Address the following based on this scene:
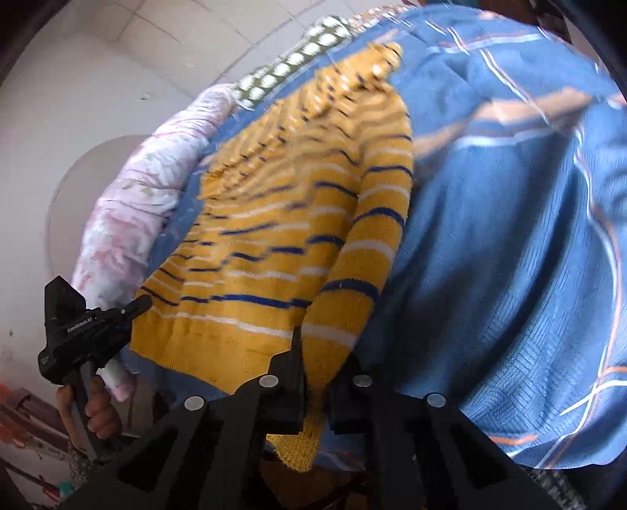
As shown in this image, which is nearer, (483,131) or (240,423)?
(240,423)

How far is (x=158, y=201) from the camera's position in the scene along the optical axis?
0.557 m

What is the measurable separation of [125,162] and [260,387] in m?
1.912

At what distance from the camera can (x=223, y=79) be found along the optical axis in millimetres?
1616

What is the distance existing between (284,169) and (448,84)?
195mm

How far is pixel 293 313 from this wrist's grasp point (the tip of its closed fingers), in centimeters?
2.0

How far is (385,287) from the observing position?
13.3cm

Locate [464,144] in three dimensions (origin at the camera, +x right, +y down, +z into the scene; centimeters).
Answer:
(10.1, -8.2, 11.8)

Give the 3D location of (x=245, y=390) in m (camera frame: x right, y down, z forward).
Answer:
(-0.022, 0.042, 0.074)

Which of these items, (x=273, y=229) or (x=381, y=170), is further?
(x=273, y=229)

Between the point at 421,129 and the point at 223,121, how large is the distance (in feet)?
3.337

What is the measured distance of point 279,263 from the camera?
6.51 inches

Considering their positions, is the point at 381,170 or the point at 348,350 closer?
the point at 348,350

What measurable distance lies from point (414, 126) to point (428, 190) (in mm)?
83

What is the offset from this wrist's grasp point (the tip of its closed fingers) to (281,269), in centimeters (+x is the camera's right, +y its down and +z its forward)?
(-2.0, -3.6, 3.2)

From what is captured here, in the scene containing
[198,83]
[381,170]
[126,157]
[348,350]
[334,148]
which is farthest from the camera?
[198,83]

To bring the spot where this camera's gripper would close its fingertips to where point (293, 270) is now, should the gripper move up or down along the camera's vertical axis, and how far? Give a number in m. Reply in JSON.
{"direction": "up", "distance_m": 0.036}

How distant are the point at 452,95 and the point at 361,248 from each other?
182mm

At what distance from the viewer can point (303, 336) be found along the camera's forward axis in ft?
0.336

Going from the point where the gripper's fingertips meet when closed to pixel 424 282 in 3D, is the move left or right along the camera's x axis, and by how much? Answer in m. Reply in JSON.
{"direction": "right", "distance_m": 0.060}

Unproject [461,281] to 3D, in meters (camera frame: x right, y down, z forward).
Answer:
(0.075, 0.006, 0.102)

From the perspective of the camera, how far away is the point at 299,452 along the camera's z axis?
0.083m

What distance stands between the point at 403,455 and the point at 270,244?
0.165m

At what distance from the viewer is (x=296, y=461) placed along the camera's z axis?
0.268ft

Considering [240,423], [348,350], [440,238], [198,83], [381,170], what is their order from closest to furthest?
[240,423]
[348,350]
[440,238]
[381,170]
[198,83]

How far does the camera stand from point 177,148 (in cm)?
63.6

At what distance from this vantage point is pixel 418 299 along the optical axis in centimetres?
11.7
